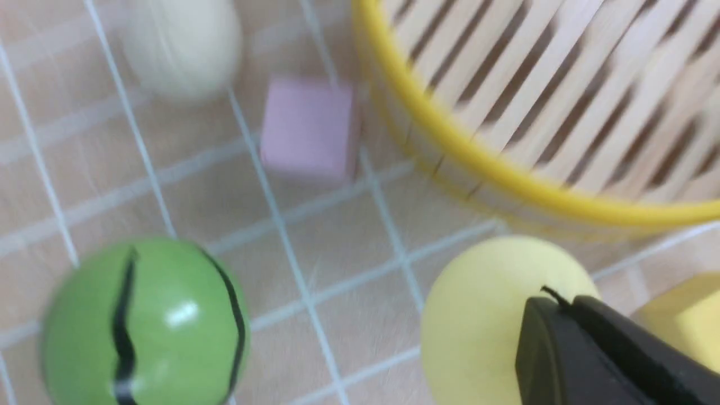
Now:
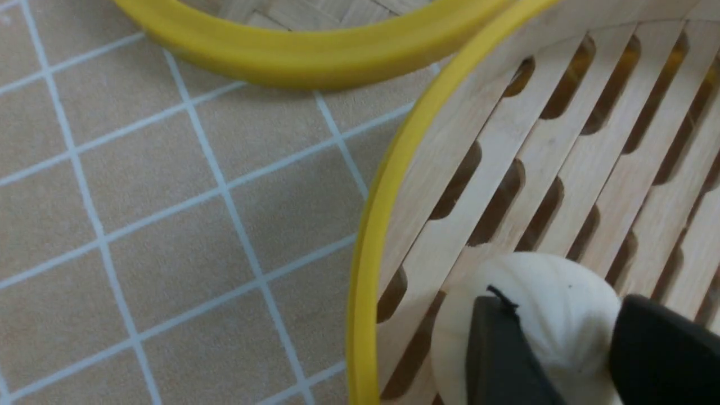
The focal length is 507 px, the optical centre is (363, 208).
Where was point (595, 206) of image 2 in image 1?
out of view
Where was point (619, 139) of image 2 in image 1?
out of view
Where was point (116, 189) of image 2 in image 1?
out of view
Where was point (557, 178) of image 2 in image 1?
out of view
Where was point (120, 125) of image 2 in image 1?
out of view
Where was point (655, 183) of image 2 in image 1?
out of view
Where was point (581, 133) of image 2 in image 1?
out of view
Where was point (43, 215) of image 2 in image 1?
out of view
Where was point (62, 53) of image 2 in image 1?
out of view
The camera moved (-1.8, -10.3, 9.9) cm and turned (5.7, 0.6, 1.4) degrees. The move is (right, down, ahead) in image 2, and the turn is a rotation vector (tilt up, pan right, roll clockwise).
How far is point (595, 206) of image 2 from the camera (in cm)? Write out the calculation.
Same point in image 1: out of view, so can't triangulate
Depth by eye ≈ 16.8 cm
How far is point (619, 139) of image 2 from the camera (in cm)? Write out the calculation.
Same point in image 1: out of view, so can't triangulate
Depth by eye ≈ 17.4 cm
